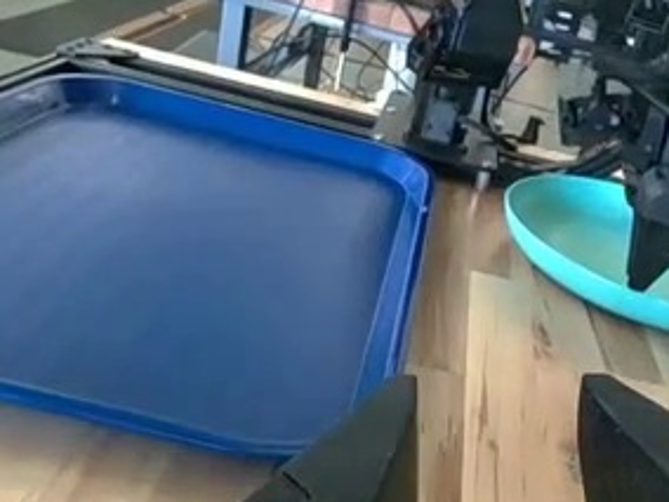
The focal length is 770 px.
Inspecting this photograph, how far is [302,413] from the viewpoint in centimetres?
38.5

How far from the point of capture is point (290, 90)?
893 mm

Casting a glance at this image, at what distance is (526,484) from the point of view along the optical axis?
1.201ft

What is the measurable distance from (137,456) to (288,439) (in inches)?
2.64

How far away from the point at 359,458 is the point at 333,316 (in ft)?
1.301

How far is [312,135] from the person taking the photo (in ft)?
2.380

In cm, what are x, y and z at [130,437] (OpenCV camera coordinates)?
(-9.1, 8.4, 35.6)

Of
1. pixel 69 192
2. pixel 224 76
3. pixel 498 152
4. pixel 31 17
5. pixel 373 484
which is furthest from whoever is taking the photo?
pixel 31 17

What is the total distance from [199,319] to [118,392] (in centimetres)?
7.9

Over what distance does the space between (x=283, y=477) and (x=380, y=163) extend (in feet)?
2.139

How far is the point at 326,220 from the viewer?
60.0 centimetres

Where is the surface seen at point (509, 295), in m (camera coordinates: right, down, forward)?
(0.129, 0.033, 0.549)

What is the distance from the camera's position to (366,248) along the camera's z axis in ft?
1.862

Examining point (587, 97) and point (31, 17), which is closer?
point (587, 97)

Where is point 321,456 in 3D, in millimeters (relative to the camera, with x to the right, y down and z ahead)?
(-1, 21, 78)

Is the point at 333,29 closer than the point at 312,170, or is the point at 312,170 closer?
the point at 312,170

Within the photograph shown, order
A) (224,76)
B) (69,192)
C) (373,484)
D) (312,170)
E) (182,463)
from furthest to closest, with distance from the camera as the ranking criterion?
(224,76)
(312,170)
(69,192)
(182,463)
(373,484)

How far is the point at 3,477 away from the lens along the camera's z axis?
0.324 m

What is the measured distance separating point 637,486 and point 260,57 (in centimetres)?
186.6

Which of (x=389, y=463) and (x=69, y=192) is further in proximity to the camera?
(x=69, y=192)

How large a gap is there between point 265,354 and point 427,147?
1.264 ft

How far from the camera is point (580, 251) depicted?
2.076 ft

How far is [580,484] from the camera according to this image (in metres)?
0.372
